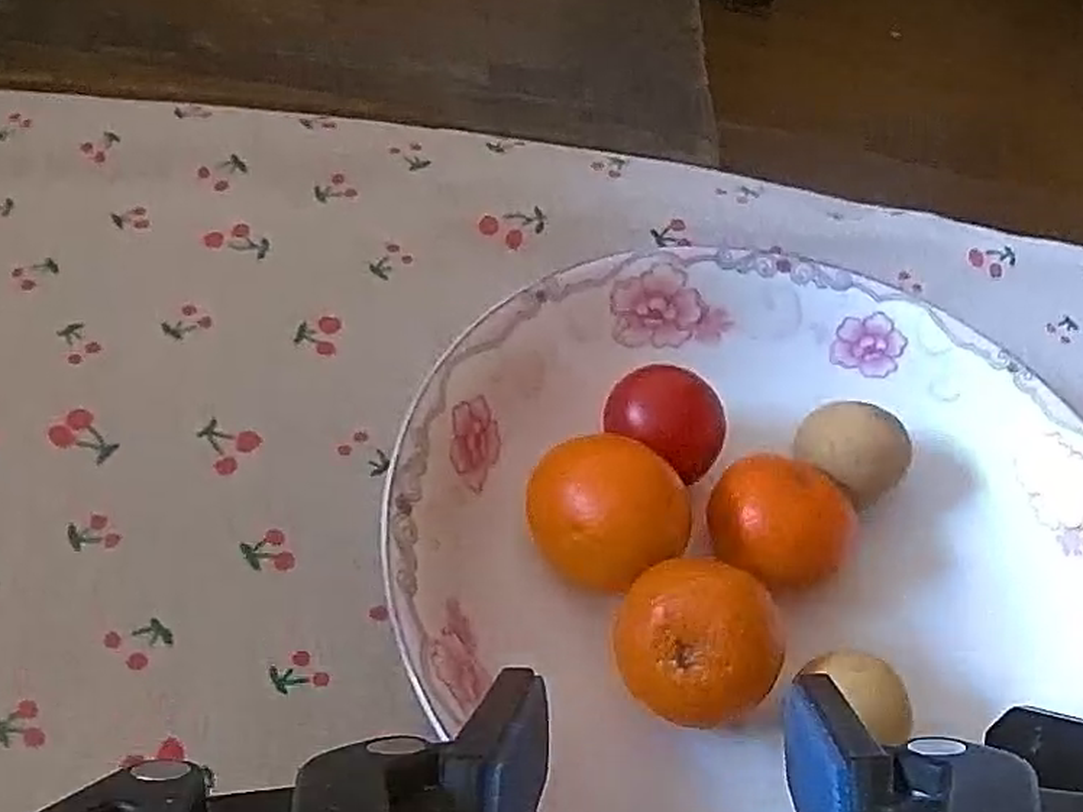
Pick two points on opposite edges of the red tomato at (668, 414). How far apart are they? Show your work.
Real size ~ 2.8 cm
Edges: (618, 381), (722, 450)
Size in the image = sqrt((722 - 618)**2 + (450 - 381)**2) = 125 px
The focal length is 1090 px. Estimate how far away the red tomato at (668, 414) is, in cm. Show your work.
Distance from the camera = focal length * real size / size in the image = 1090 * 2.8 / 125 = 24.4 cm
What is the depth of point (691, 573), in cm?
21.3
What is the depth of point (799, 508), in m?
0.24
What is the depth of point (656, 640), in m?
0.21
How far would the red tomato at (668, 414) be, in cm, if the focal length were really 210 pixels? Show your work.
Distance from the camera = focal length * real size / size in the image = 210 * 2.8 / 125 = 4.7 cm
